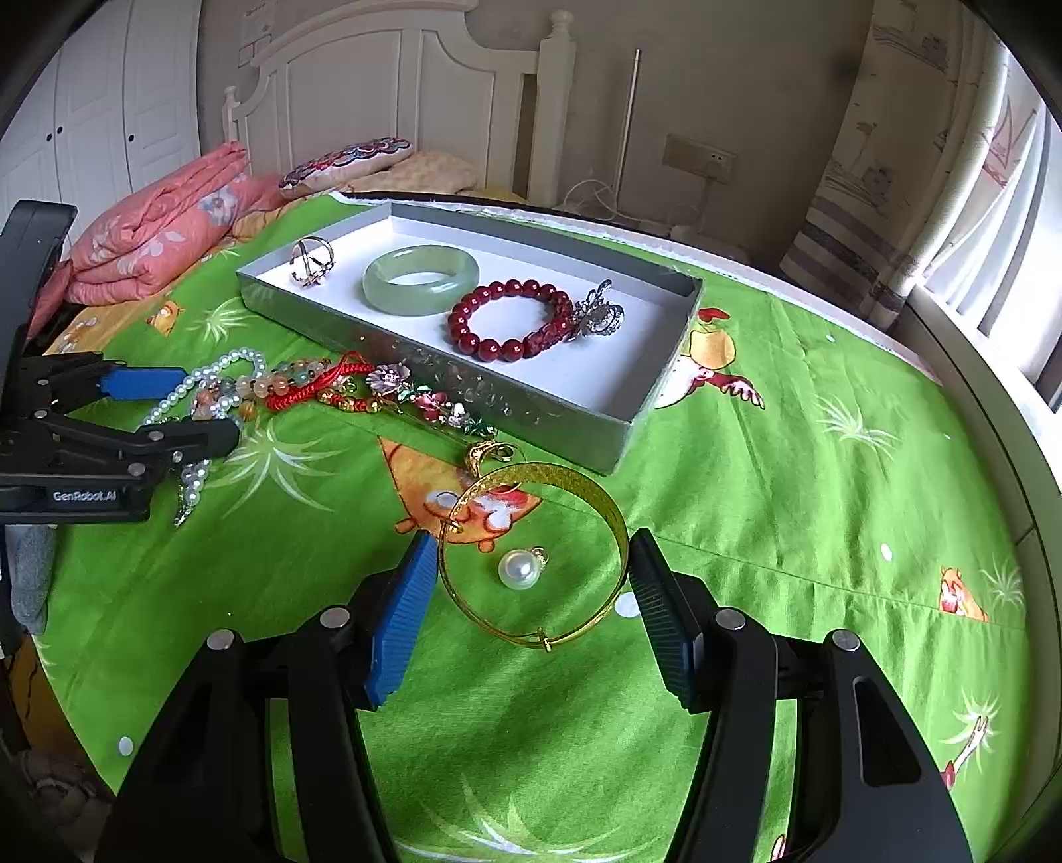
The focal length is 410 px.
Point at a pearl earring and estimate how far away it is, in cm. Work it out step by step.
Position in the image: (522, 567)
Endpoints: (498, 573), (544, 566)
Apparent size = sqrt((544 - 498)**2 + (573 - 566)**2) = 47 px
Physical size ~ 1.5 cm
Depth = focal length * physical size / apparent size = 410 * 1.5 / 47 = 13.1 cm
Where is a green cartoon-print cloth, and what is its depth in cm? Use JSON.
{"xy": [824, 508], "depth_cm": 16.2}
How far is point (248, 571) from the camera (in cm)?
12.2
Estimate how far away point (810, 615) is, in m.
0.125
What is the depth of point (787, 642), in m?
0.066
